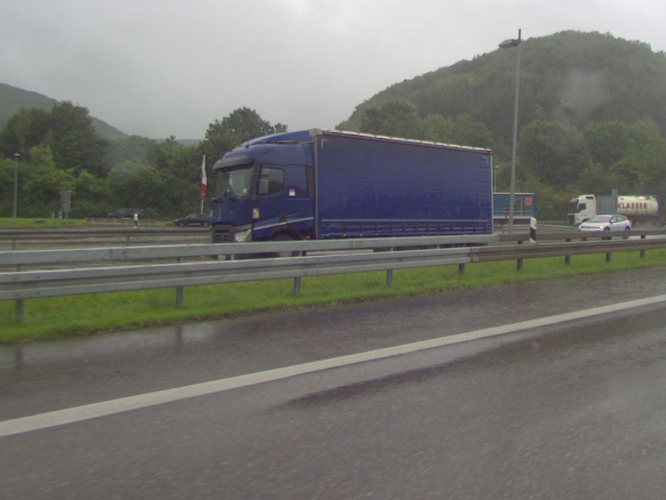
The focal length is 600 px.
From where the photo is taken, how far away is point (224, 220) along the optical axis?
17.3 meters

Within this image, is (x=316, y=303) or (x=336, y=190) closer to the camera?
(x=316, y=303)

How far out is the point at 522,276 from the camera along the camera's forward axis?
1239 centimetres

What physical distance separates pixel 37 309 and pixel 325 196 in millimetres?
9659

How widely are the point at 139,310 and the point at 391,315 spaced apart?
39.3ft

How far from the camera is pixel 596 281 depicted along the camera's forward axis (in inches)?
471

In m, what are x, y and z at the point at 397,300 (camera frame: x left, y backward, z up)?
(-1.10, -10.22, -0.83)

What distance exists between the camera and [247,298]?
9.28m

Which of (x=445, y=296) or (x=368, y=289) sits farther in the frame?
(x=445, y=296)

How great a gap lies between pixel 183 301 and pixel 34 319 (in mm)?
2745

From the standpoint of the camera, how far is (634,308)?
28.9 ft

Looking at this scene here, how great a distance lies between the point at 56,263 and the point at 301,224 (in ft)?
33.1

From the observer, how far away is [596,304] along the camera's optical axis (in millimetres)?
9122

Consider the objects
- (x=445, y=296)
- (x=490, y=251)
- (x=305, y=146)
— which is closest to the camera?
(x=445, y=296)

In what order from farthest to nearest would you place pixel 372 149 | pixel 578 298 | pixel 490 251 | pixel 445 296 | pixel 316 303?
pixel 372 149 → pixel 490 251 → pixel 445 296 → pixel 578 298 → pixel 316 303

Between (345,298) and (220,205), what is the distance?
29.1 feet

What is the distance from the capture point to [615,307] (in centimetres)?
890

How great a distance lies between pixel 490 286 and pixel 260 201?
24.1 ft

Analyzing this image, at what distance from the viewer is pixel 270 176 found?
1672cm

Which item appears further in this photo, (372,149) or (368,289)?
(372,149)

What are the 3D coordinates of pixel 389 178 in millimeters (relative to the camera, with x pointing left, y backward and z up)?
(-1828, -19163, 2227)

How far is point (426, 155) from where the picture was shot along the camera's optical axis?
20.1 metres

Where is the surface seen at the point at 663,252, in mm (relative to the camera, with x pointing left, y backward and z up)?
(-10254, -17856, -90)
